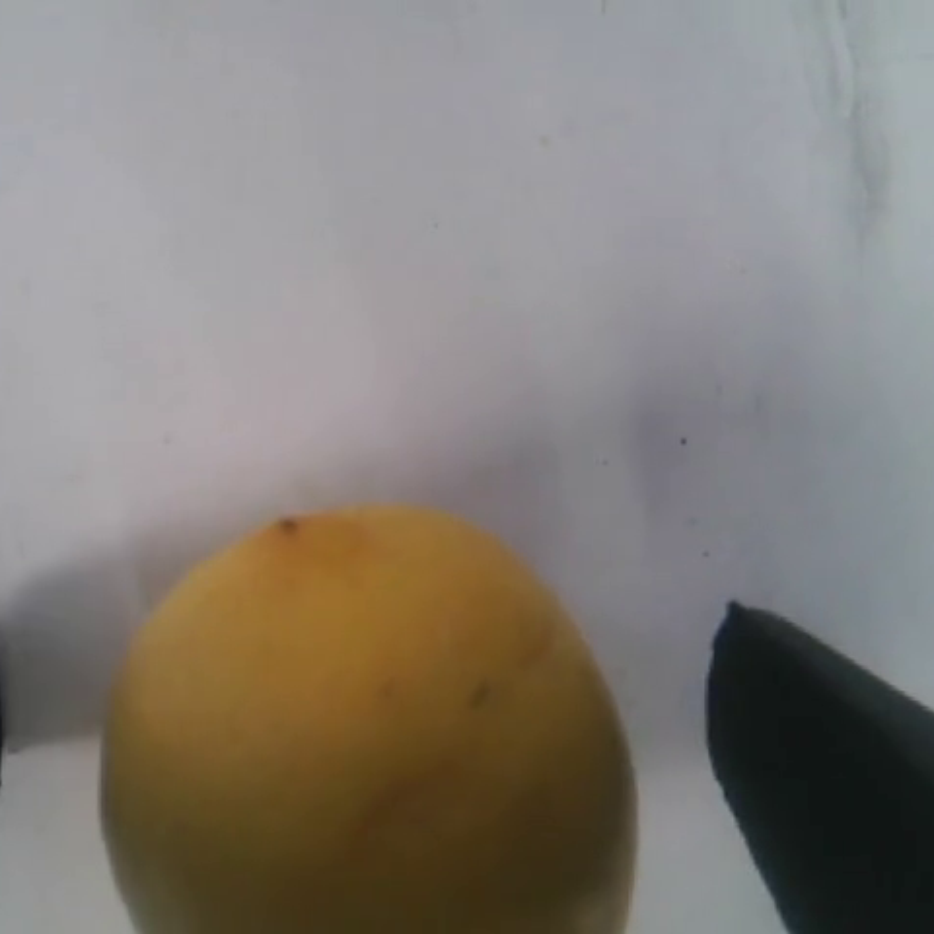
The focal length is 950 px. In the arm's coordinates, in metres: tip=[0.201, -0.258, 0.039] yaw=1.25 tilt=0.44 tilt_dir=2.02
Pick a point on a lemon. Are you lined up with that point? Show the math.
Lemon: pixel (374, 730)
Going straight down, the gripper lands at: (354, 679)
Error right in the image ≈ -0.011 m (as if seen from straight overhead; perspective puts the point's pixel right of the landing spot)
Error up in the image ≈ 0.008 m (as if seen from straight overhead; perspective puts the point's pixel below the landing spot)
Image right, in the arm's axes = (cos(yaw), sin(yaw)) = (cos(1.25), sin(1.25)) = (0.315, 0.949)
Image up, in the arm's axes = (-sin(yaw), cos(yaw)) = (-0.949, 0.315)
Move = error right × image right + error up × image up = -0.011 × (0.315, 0.949) + 0.008 × (-0.949, 0.315) = (-0.011, -0.008) m
New position = tip + move = (0.201, -0.258) + (-0.011, -0.008) = (0.190, -0.266) m
Length of the move = √((-0.011)² + (-0.008)²) = 0.014 m
Lined up (within 0.02 m)? 0.014 < 0.02, so yes
